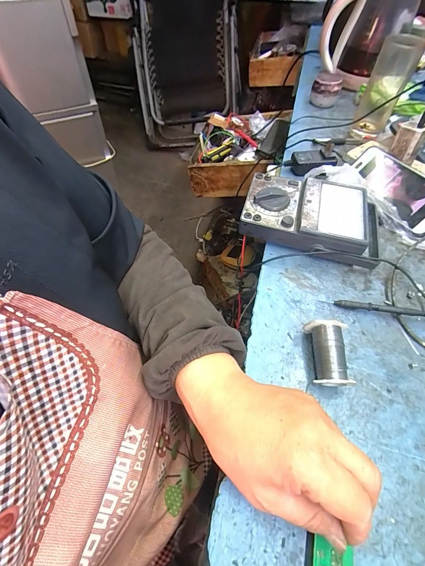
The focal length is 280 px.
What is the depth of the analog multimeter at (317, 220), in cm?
39.8
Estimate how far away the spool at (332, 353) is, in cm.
29.0
